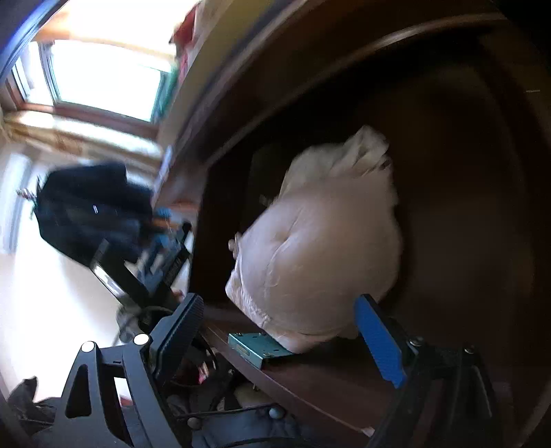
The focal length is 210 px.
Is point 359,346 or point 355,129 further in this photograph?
point 355,129

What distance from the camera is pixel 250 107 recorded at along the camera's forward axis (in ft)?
0.63

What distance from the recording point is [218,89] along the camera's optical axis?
152 millimetres

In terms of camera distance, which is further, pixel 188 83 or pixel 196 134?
pixel 196 134

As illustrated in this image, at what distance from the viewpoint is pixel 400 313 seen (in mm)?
140

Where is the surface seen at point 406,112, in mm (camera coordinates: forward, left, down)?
(152, -125, -121)

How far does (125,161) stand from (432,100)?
5.718ft

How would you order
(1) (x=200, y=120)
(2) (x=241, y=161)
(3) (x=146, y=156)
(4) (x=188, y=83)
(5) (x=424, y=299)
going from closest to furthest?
(5) (x=424, y=299)
(4) (x=188, y=83)
(1) (x=200, y=120)
(2) (x=241, y=161)
(3) (x=146, y=156)

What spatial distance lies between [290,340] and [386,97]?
0.26m

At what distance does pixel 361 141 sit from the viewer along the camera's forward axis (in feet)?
0.63

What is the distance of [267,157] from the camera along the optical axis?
0.35 metres

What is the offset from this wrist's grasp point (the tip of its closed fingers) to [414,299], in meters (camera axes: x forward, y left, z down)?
(0.004, -0.103, 0.011)

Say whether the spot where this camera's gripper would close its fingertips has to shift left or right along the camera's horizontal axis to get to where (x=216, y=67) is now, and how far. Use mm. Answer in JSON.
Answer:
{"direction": "left", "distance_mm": 54}

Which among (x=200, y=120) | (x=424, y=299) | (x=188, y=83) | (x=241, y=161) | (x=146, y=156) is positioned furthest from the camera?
(x=146, y=156)

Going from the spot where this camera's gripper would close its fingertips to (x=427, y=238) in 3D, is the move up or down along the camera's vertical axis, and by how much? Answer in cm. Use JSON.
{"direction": "up", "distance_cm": 3.6}

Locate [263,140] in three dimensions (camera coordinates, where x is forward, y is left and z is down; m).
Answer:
(0.367, 0.027, -0.181)

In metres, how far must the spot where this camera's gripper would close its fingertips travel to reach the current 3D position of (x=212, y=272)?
0.28

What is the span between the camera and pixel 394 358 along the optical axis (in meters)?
0.06

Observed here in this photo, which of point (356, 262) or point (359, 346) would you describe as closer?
point (356, 262)

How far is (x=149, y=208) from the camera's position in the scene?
3.740 feet

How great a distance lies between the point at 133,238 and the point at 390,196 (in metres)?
1.35

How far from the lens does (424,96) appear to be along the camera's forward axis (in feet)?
0.44

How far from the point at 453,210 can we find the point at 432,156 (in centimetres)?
5.0

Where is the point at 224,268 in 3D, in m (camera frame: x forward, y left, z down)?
(0.393, 0.102, 0.061)

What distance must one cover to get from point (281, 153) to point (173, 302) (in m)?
0.29

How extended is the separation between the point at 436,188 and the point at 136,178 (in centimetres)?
172.3

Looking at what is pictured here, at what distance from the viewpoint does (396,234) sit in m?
0.15
